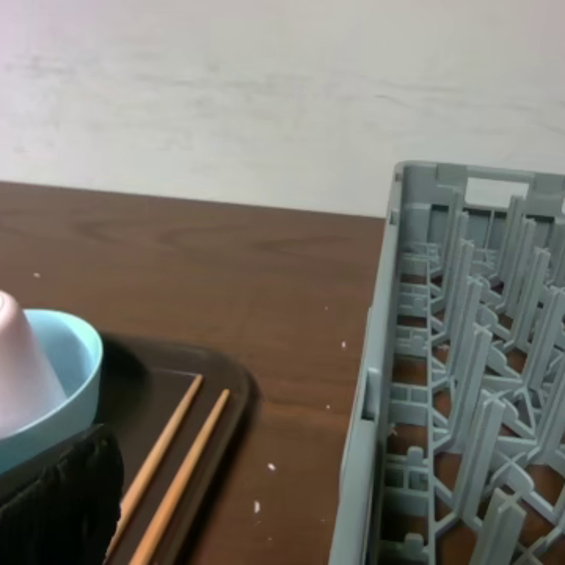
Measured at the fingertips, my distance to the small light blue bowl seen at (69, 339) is 277 millimetres.
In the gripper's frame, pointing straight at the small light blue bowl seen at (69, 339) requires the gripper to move down.
